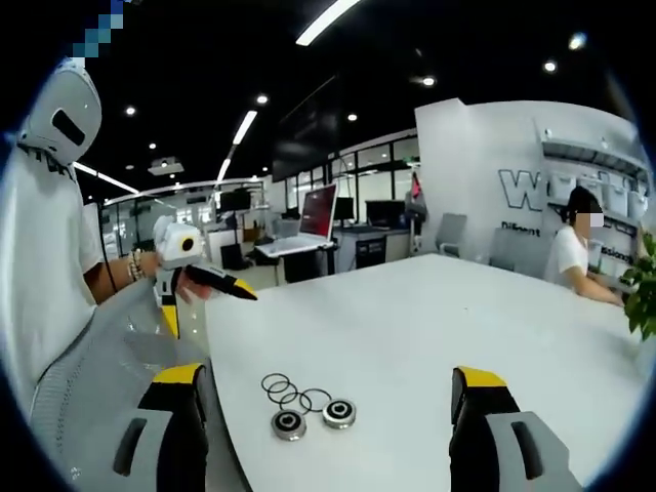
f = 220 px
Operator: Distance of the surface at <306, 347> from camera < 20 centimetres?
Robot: No
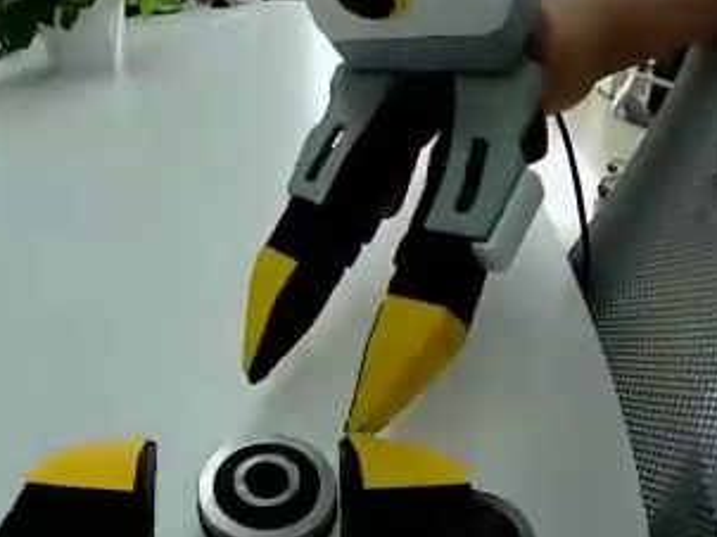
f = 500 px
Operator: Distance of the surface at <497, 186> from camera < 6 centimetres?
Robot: No
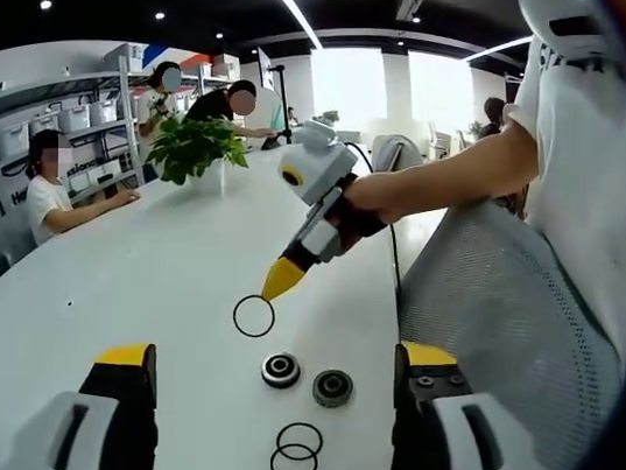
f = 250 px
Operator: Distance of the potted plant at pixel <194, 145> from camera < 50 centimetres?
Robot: No
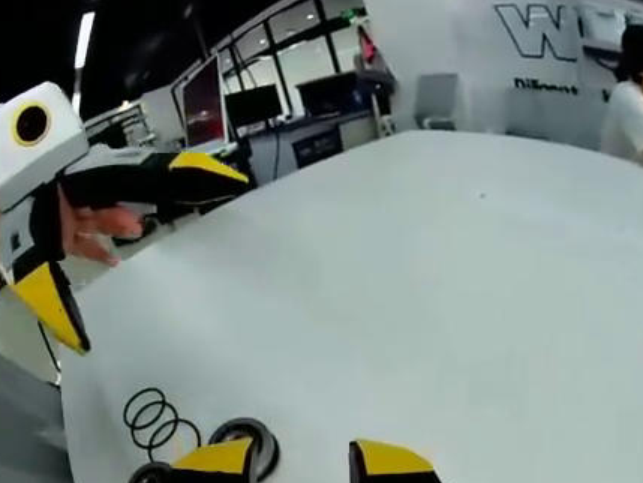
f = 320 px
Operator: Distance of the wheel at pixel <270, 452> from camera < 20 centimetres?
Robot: Yes
